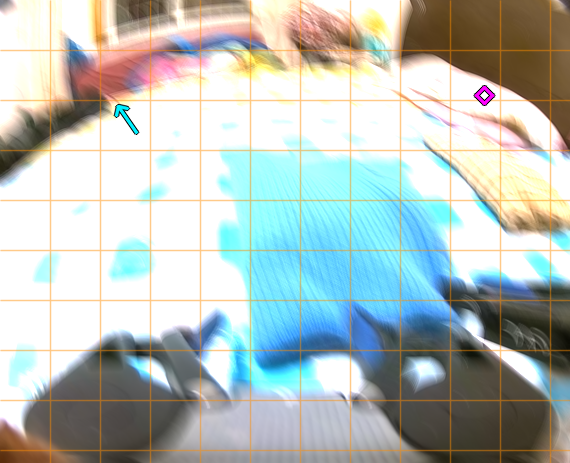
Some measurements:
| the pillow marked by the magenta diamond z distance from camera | 55.4 cm |
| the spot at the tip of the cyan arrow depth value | 91.1 cm |
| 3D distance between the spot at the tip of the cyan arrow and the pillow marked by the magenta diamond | 132.2 cm |
